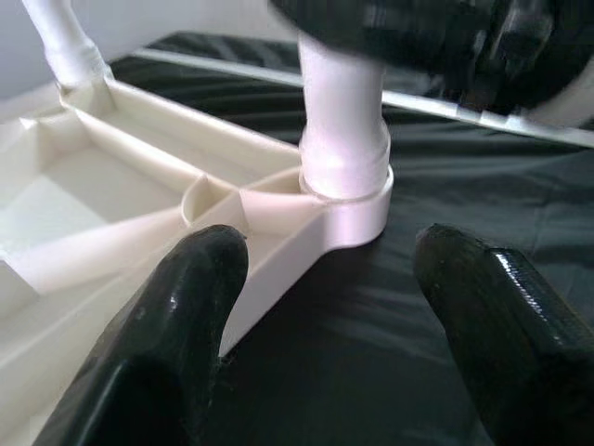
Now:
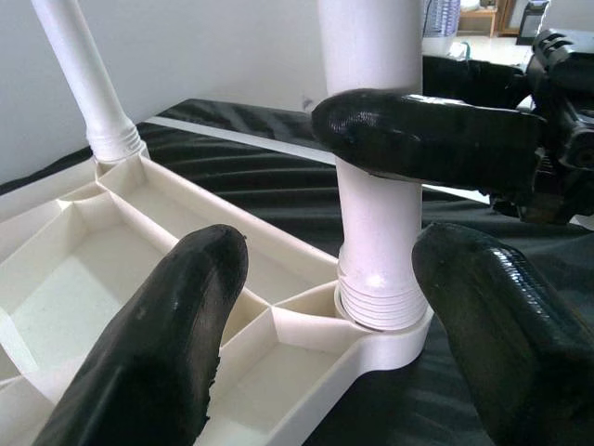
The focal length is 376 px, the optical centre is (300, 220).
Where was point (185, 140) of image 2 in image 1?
[171, 71]
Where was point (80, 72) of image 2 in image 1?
out of view
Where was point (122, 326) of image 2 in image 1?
on the gripper
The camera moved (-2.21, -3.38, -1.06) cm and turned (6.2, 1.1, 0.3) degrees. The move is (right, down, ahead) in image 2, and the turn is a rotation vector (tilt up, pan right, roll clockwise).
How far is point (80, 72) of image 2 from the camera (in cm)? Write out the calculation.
Match in image 1: out of view, so can't triangulate
Depth by eye: about 32.7 cm
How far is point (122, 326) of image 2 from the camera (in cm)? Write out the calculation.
Match in image 1: it moves with the camera, so can't triangulate
Depth by eye: about 6.1 cm
